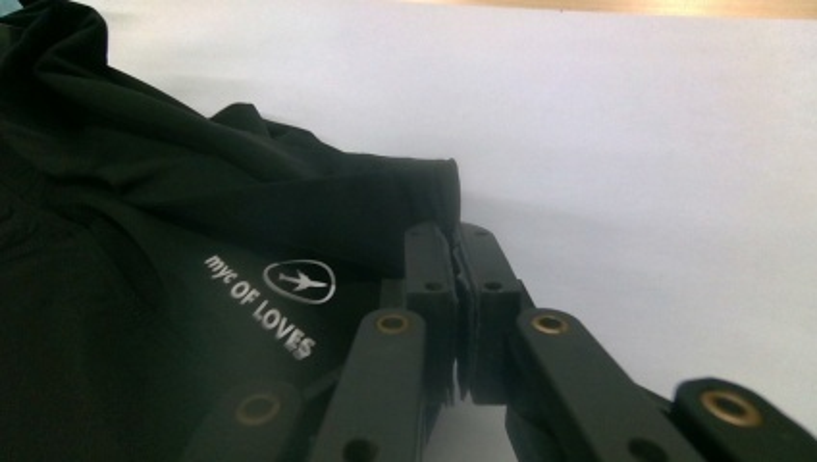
In this image, the depth of the black fabric is roughly 0.18 m.
Looking through the camera, the plane logo at (299, 280) is about 0.15 m away.
